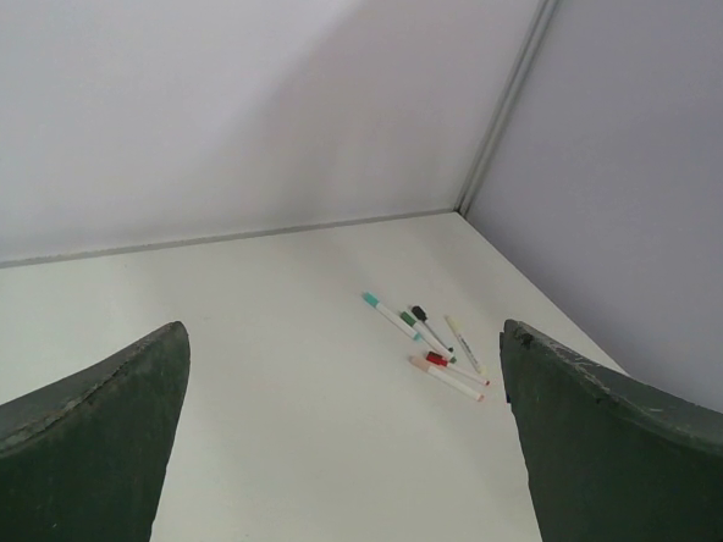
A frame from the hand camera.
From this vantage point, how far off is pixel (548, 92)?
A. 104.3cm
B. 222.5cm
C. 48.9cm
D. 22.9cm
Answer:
A. 104.3cm
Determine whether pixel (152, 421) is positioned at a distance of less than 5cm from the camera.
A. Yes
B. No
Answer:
B. No
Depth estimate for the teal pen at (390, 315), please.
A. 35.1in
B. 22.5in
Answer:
A. 35.1in
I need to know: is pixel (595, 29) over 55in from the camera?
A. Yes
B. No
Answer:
B. No
